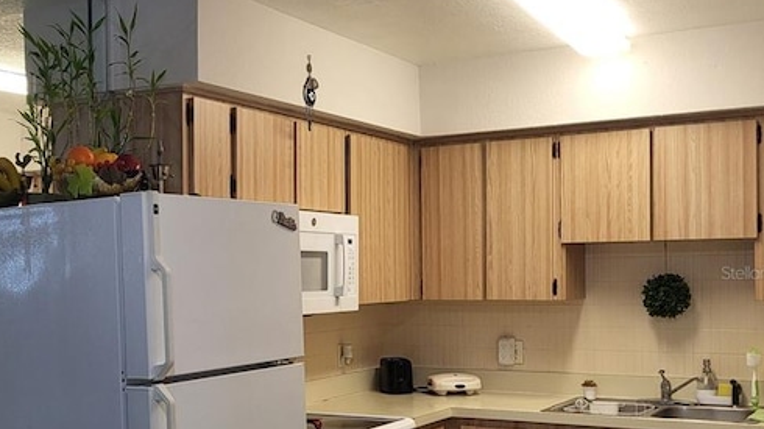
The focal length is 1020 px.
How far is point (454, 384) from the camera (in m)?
4.891
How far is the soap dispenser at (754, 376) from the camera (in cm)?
436.7
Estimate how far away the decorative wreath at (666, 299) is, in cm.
457.4
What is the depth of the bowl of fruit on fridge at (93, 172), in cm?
280.7
